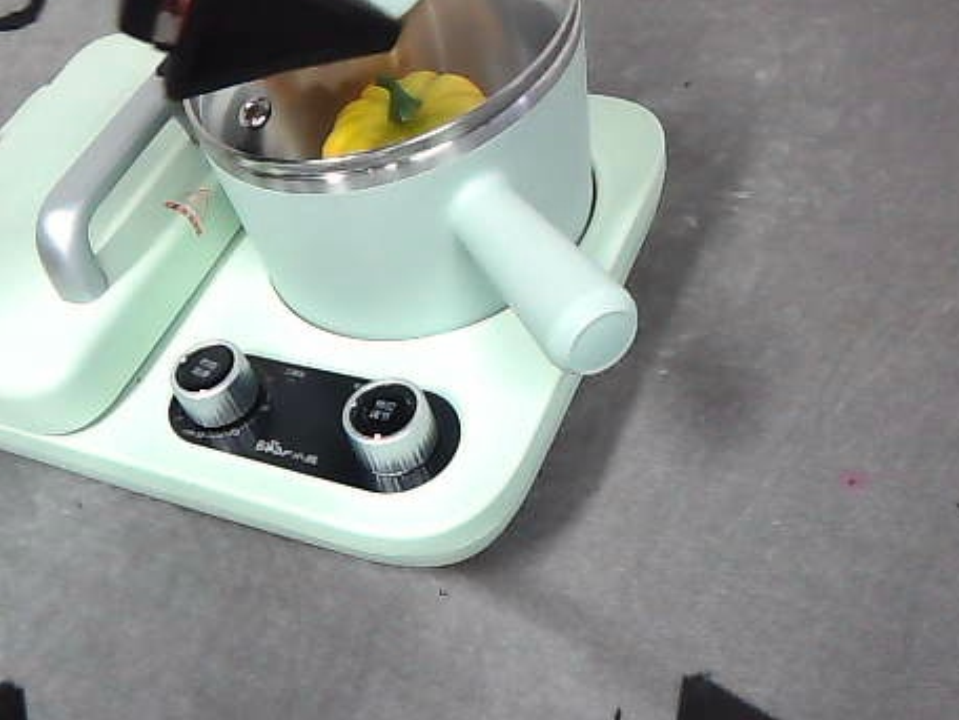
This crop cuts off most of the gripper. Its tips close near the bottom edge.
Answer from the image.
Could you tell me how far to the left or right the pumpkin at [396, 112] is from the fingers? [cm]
right by 2 centimeters

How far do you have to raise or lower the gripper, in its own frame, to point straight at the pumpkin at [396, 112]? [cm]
up by 7 centimeters

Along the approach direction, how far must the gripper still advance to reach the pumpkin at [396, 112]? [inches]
12 inches

